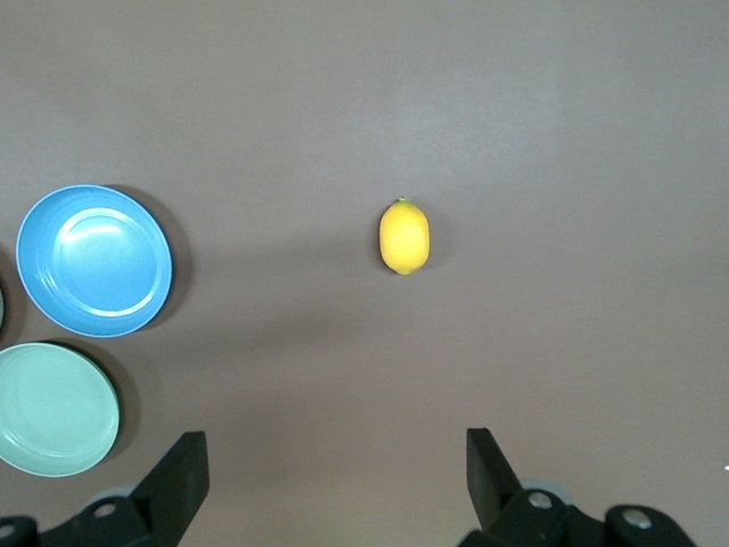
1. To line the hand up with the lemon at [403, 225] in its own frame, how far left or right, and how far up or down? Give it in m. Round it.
0.06 meters to the right, then 0.08 meters up.
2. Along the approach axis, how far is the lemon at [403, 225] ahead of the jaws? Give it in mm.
Roughly 349 millimeters.
